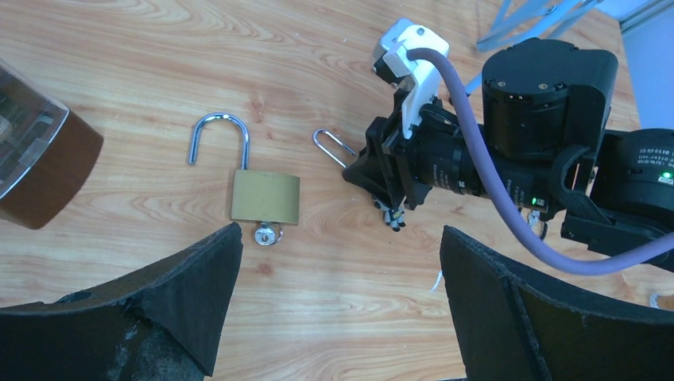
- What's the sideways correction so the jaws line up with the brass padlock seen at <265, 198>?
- left: 3.0 inches
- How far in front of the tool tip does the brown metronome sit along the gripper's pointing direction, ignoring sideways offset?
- 3.7 inches
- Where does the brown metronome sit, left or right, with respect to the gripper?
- left
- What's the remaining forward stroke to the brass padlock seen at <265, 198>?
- 5.1 inches
